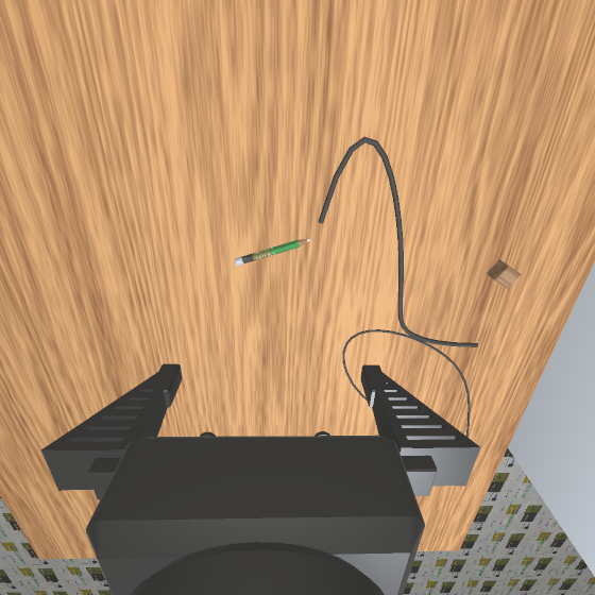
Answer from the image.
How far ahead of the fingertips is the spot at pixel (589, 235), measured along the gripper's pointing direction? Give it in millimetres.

253mm

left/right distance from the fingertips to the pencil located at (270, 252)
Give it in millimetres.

left by 12mm

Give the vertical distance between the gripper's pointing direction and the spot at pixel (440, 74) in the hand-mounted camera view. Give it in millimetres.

up by 150mm

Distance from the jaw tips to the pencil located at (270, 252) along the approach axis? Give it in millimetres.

245mm

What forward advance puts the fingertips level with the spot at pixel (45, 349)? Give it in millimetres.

258mm

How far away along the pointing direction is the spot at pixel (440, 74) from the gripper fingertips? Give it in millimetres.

249mm

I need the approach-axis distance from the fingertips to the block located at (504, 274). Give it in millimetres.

232mm

